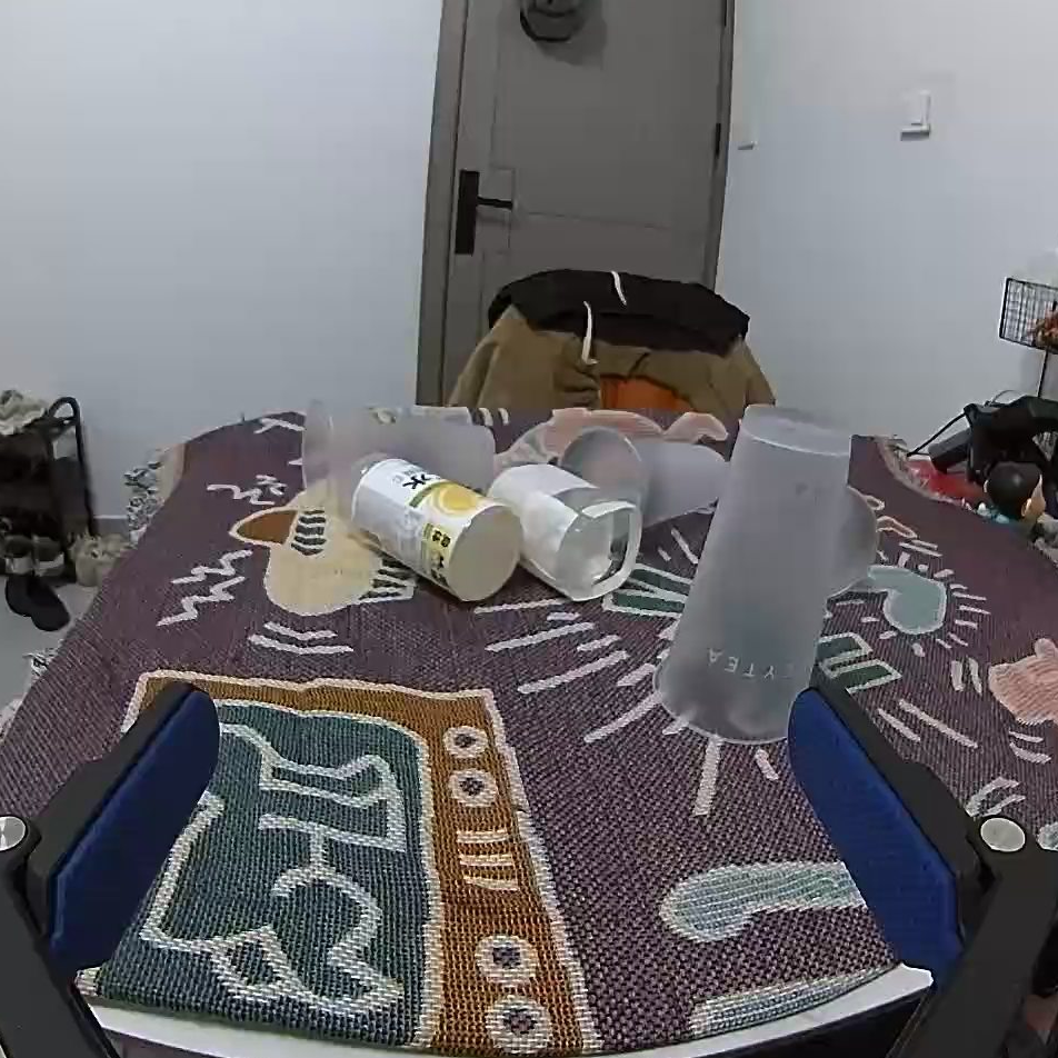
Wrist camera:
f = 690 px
longest extent of the white printed cup at [433, 521] (centimetres)	12
object width the white printed cup at [433, 521] (centimetres)	6
range to the jacket at [617, 349] (centimetres)	131
depth of the tall frosted plastic cup at [756, 571] (centimetres)	29
straight-line distance the white printed cup at [433, 521] to the tall frosted plastic cup at [756, 571] (centimetres)	20
